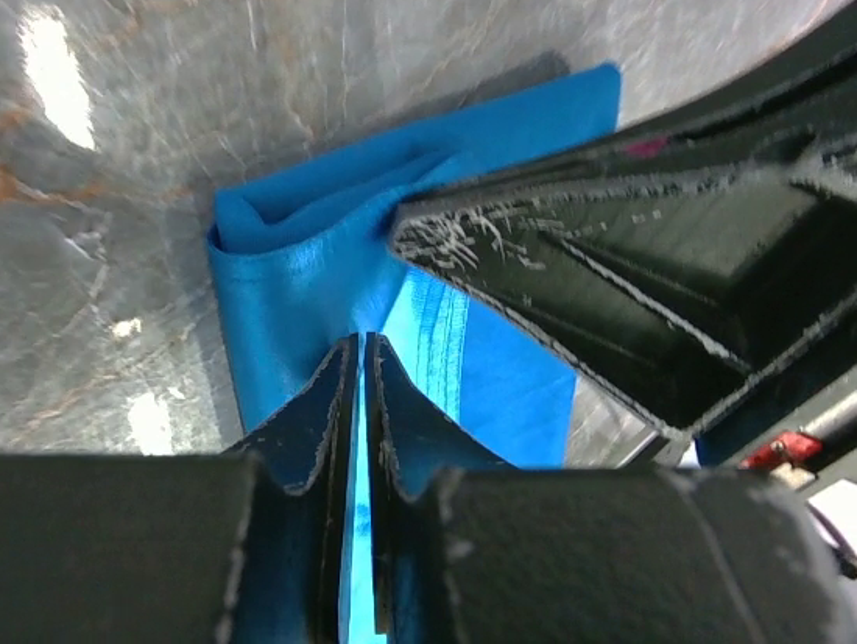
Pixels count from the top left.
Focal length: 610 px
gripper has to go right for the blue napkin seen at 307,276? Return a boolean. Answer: false
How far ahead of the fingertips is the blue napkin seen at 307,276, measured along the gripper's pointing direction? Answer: 0.006 m
